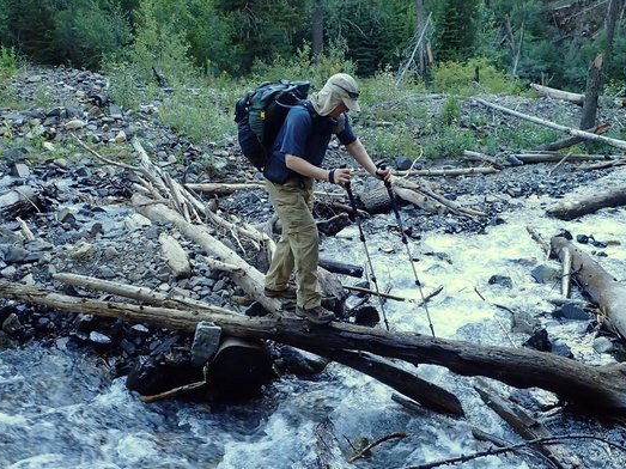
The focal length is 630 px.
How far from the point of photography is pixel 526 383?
5.15m

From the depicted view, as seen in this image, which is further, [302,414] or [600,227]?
[600,227]

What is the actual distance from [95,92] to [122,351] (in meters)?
9.71

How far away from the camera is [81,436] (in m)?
5.14

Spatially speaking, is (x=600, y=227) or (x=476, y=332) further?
(x=600, y=227)

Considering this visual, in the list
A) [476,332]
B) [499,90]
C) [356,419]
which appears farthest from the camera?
[499,90]

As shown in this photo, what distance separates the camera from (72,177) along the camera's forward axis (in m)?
9.91

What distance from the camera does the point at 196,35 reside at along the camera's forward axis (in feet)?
81.6

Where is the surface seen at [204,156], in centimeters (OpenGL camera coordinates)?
(-200, 145, -1154)

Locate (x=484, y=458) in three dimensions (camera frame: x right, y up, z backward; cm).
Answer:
(131, -171, -487)

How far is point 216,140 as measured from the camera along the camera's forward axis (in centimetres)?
1211

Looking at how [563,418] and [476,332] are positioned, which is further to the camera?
[476,332]

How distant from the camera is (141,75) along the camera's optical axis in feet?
51.0

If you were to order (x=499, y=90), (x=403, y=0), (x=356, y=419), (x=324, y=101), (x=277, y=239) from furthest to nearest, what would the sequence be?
(x=403, y=0) > (x=499, y=90) > (x=277, y=239) > (x=356, y=419) > (x=324, y=101)

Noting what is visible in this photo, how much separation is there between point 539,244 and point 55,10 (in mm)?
23706

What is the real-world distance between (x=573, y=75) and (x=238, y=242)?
2827 centimetres

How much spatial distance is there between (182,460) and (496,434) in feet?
8.21

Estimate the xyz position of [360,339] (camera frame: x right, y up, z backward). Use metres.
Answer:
(0.39, -0.85, -5.16)

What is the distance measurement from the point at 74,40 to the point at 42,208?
19088 mm

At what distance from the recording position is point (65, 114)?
12.3m

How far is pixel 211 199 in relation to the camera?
1018 cm

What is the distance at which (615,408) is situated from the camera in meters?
4.99

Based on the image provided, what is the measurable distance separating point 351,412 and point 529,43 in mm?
34252
